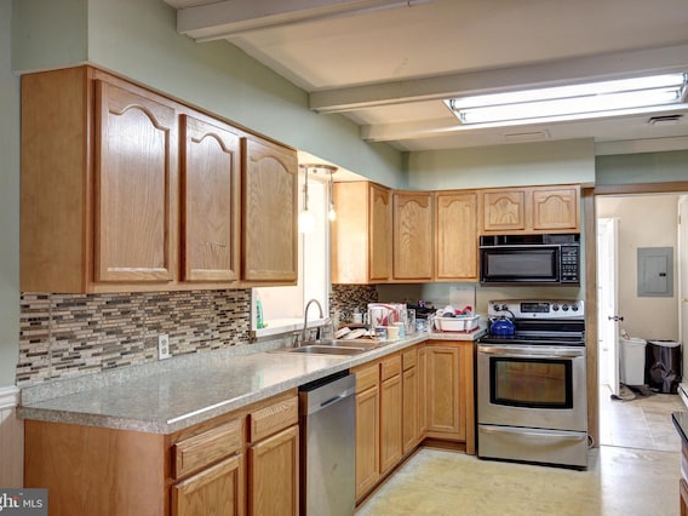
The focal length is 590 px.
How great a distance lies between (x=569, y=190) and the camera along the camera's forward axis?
453cm

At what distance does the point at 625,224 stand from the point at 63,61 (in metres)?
6.86

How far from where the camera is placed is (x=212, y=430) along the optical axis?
81.1 inches

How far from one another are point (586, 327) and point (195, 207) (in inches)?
139

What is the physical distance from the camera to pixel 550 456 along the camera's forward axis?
4.14m

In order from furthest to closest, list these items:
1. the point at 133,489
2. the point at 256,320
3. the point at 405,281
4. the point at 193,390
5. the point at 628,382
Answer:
the point at 628,382 → the point at 405,281 → the point at 256,320 → the point at 193,390 → the point at 133,489

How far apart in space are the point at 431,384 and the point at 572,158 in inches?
81.5

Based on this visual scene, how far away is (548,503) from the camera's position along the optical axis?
3.49m

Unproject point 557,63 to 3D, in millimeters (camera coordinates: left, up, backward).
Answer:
(-1068, 971, -2915)

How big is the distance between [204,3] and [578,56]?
1.78 metres

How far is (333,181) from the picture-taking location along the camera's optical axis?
4322 millimetres

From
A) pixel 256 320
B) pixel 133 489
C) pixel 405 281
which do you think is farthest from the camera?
pixel 405 281

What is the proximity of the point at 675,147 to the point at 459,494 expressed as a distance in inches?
124

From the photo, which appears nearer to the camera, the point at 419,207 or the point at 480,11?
the point at 480,11

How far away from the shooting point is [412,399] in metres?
4.24

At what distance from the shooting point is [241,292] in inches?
130

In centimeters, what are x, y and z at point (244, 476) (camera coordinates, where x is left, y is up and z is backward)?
(38, -84, -225)

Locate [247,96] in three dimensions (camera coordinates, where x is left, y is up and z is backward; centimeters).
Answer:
(46, 78, -283)

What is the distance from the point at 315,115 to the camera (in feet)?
11.5

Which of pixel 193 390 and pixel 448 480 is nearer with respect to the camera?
pixel 193 390

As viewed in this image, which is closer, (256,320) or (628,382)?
(256,320)

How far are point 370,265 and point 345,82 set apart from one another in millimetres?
1530

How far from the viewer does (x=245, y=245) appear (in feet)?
9.20
